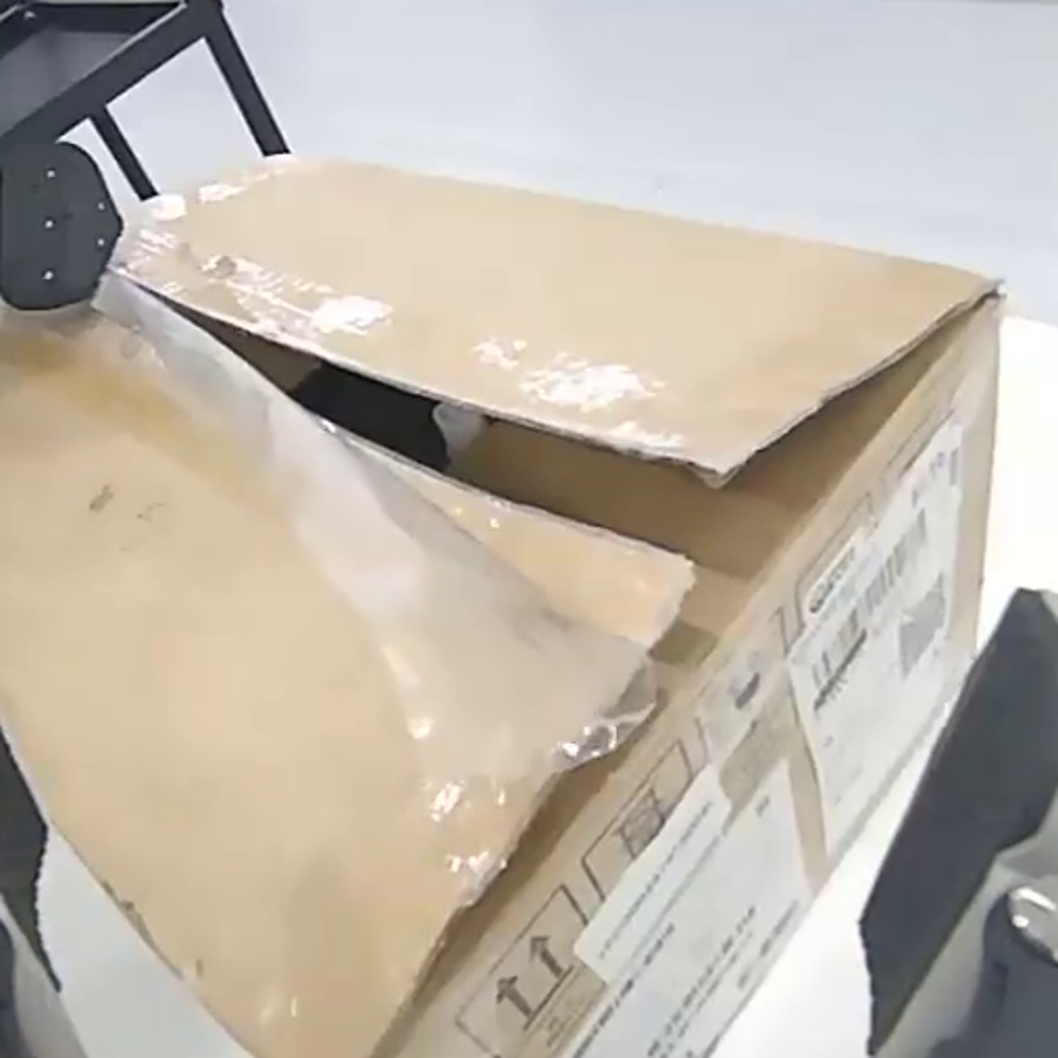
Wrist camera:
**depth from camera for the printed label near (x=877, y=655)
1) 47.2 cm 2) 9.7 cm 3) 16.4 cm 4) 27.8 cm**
4)

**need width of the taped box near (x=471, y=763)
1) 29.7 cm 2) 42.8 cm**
1)

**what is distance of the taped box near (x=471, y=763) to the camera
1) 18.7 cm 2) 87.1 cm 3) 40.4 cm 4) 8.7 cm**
1)

